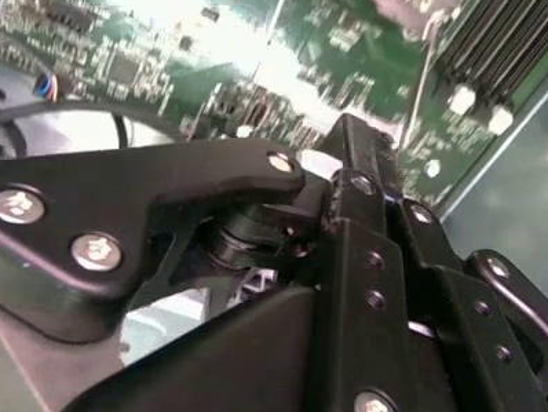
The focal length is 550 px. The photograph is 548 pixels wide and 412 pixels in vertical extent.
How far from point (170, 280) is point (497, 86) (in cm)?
18.7

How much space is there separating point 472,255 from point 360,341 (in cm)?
5.8

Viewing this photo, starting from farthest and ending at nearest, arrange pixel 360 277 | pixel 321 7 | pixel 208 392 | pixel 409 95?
1. pixel 409 95
2. pixel 321 7
3. pixel 360 277
4. pixel 208 392

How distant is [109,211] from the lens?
80 millimetres

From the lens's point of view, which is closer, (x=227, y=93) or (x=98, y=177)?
(x=98, y=177)

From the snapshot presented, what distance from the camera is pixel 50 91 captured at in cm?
22.7

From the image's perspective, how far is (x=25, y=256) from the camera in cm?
6.7

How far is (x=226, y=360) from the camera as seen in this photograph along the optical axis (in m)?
0.07

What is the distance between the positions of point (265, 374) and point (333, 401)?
1.2 cm

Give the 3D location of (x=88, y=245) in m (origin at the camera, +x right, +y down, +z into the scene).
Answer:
(-0.024, 0.005, 0.073)

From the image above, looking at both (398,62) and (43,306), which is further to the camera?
(398,62)

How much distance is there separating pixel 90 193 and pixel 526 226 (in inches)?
7.21

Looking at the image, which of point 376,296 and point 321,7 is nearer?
point 376,296

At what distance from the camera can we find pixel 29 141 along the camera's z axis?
0.919 feet

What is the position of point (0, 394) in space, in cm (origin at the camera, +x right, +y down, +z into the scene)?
(-3.4, 2.3, 7.1)

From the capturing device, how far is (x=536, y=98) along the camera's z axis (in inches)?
9.16

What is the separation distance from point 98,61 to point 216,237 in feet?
0.52

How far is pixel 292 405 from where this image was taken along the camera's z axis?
2.70 inches

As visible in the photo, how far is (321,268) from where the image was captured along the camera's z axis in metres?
0.10

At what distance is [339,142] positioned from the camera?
0.496ft

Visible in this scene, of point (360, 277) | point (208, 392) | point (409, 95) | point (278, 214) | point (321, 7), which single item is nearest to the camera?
point (208, 392)

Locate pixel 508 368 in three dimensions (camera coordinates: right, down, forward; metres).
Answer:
(0.035, 0.024, 0.080)

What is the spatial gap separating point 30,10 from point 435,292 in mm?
206
